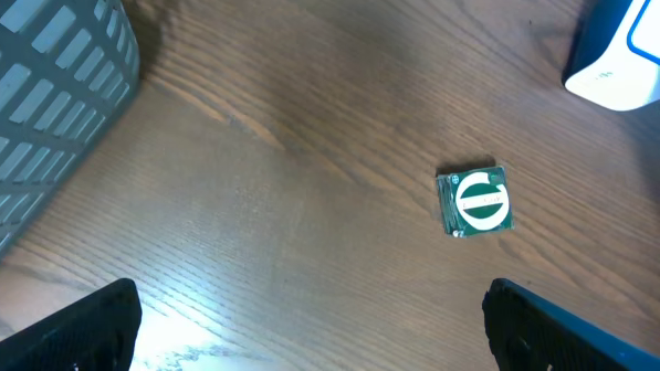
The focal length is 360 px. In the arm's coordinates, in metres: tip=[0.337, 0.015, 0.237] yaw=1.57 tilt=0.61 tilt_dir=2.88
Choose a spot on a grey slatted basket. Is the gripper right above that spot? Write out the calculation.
Grey slatted basket: pixel (46, 50)
Where the gripper would land: (261, 243)
Gap right in the image ≈ -0.114 m
Gap up in the image ≈ 0.103 m
Image right, in the arm's axes = (cos(yaw), sin(yaw)) = (cos(1.57), sin(1.57)) = (0.001, 1.000)
Image up, in the arm's axes = (-sin(yaw), cos(yaw)) = (-1.000, 0.001)
Move = gap right × image right + gap up × image up = -0.114 × (0.001, 1.000) + 0.103 × (-1.000, 0.001) = (-0.103, -0.114) m
Goal = tip + move = (0.337, 0.015) + (-0.103, -0.114) = (0.234, -0.099) m
Distance to move = √((-0.103)² + (-0.114)²) = 0.154 m
Lined up (within 0.02 m)? 0.154 ≥ 0.02, so no
